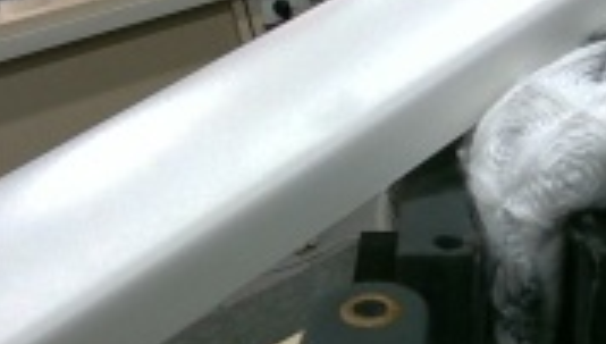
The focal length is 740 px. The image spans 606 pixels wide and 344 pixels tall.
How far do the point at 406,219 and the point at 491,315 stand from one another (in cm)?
1.5

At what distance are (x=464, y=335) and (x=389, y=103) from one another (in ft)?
0.095

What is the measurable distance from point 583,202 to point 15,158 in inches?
63.98

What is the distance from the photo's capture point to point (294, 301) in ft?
5.773

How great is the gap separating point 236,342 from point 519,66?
164.1 centimetres

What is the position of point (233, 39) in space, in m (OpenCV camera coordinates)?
(-0.149, -0.297, 1.697)

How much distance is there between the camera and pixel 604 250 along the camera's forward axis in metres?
0.072

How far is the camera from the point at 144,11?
1571mm

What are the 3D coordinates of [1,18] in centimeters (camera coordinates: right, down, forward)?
(-56.5, -29.6, 152.8)

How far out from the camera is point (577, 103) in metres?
0.082

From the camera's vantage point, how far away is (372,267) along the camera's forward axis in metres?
0.085

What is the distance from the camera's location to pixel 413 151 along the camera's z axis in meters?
0.092

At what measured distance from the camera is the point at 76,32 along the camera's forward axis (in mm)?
1528

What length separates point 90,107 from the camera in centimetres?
161.6

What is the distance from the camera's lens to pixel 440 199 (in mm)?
86

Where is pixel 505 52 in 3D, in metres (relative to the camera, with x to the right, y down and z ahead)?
(0.026, -0.015, 0.092)
